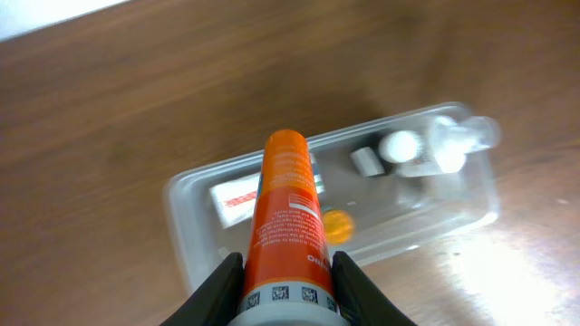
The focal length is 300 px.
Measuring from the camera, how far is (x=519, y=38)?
17.05 inches

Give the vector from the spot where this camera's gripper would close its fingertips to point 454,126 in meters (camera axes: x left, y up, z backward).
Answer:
(-0.161, 0.070, -0.191)

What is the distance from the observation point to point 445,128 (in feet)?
0.976

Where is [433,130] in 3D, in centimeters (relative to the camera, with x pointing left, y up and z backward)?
(-14.8, 3.4, -30.3)

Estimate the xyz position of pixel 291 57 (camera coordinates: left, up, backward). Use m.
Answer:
(-0.001, 0.145, -0.400)

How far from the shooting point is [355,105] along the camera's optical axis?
1.320 feet

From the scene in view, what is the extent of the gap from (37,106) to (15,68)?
2.21 inches

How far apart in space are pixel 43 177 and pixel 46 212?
4.4cm

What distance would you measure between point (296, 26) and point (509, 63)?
317mm

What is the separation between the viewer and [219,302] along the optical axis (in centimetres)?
6.5

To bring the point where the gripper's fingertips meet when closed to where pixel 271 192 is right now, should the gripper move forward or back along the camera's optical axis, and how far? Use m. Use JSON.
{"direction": "forward", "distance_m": 0.021}

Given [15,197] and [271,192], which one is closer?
[271,192]

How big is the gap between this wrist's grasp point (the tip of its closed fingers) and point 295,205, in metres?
0.022

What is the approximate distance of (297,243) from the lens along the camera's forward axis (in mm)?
89

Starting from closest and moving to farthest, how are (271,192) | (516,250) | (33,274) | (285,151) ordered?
(271,192) < (285,151) < (33,274) < (516,250)

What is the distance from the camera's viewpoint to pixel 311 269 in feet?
0.265

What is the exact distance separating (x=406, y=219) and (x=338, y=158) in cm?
12.3

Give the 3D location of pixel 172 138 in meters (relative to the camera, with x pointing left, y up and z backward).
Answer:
(0.153, 0.033, -0.380)

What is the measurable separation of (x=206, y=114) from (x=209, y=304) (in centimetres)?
34.9

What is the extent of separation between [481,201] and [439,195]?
0.062 metres

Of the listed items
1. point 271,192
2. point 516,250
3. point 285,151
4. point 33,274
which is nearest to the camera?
point 271,192

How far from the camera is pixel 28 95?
36.9 cm

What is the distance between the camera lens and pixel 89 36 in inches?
15.02

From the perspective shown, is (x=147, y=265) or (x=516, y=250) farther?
(x=516, y=250)

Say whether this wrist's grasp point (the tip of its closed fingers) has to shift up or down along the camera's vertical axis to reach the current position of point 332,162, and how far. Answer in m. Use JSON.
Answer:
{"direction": "up", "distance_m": 0.035}

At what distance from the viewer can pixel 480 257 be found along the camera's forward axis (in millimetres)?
400

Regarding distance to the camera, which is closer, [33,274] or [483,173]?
[33,274]
